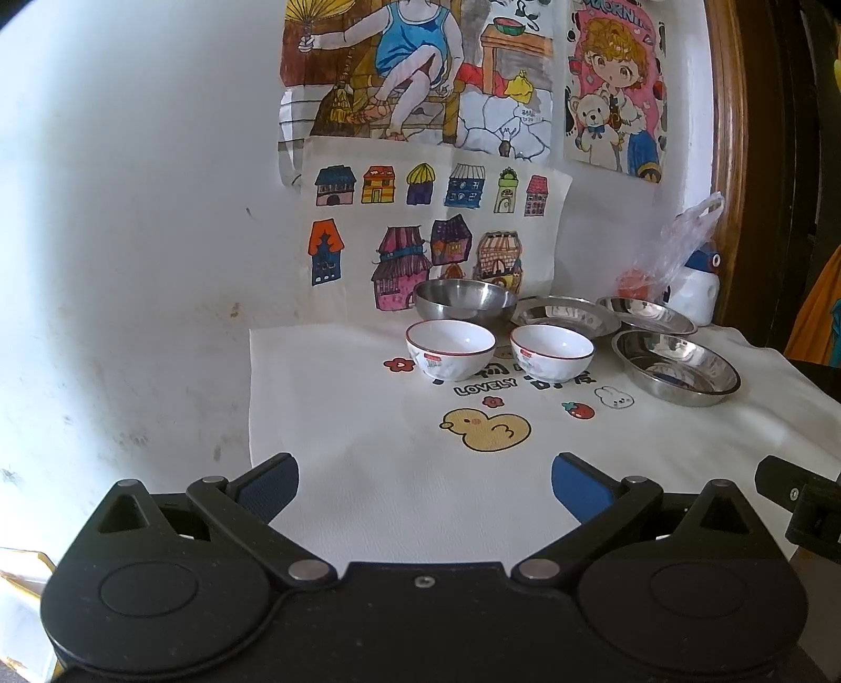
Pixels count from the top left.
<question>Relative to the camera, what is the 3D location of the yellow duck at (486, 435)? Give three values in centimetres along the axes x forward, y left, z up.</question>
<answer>(31.0, -5.0, -5.8)</answer>
